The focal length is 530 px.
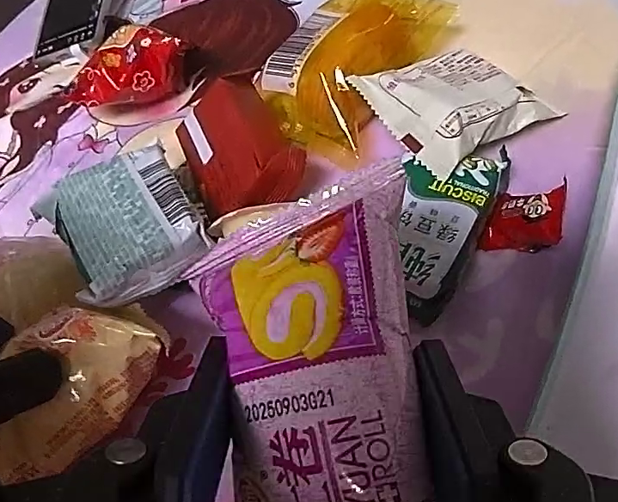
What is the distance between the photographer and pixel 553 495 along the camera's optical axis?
0.066 metres

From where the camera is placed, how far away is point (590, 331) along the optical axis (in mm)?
168

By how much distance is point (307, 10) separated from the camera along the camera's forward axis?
0.313 m

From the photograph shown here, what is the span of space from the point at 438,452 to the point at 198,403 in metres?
0.045

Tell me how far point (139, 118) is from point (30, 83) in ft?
0.497

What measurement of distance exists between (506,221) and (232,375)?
130 mm

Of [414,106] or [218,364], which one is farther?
[414,106]

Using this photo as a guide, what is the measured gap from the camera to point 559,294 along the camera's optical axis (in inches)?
7.08

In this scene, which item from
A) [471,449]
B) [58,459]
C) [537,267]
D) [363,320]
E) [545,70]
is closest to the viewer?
[471,449]

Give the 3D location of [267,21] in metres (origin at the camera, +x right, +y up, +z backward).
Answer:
(-0.027, 0.149, -0.320)

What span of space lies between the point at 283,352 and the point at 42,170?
27.6cm

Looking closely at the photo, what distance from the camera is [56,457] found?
15.5 cm

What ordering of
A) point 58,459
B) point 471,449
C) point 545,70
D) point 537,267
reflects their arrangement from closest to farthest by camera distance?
1. point 471,449
2. point 58,459
3. point 537,267
4. point 545,70

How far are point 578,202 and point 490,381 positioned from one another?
0.275 feet

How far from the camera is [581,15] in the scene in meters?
0.248

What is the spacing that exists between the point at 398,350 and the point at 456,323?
3.70 inches

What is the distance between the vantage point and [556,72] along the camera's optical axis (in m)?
0.233

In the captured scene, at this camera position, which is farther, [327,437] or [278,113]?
[278,113]

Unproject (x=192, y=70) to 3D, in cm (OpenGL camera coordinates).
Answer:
(-7.4, 11.2, -31.3)

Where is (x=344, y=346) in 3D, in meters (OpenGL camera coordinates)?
(0.007, -0.018, -0.101)

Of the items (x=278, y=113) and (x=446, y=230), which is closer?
(x=446, y=230)

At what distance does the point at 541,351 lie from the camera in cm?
17.2

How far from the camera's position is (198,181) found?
0.235 meters
